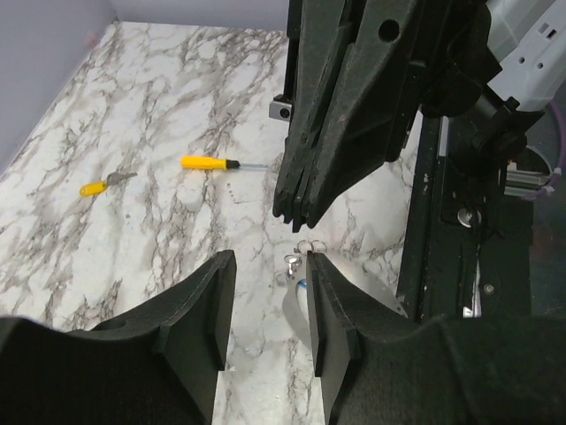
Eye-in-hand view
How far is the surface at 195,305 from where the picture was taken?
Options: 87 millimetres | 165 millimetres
87 millimetres
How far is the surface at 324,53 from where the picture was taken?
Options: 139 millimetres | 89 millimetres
139 millimetres
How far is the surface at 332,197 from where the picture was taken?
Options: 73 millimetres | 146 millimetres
146 millimetres
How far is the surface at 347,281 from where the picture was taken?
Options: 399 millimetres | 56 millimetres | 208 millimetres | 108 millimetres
108 millimetres
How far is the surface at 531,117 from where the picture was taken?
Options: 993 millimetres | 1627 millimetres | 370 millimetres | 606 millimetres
370 millimetres
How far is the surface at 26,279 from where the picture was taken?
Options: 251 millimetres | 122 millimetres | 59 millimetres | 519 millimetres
519 millimetres
